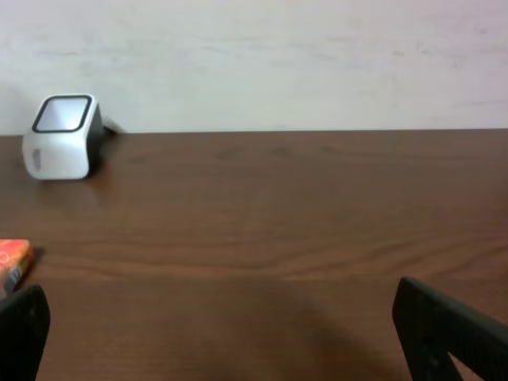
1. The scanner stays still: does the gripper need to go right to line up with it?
No.
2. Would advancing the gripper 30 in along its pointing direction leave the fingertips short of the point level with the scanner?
No.
